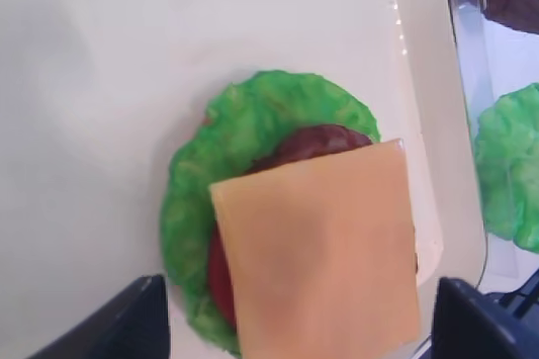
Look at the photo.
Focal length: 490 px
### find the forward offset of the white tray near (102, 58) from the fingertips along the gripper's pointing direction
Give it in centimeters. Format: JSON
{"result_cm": 7.0}

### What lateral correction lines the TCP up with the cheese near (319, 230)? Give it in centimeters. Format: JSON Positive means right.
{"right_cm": 0.6}

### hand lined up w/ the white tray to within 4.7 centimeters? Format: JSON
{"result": false}

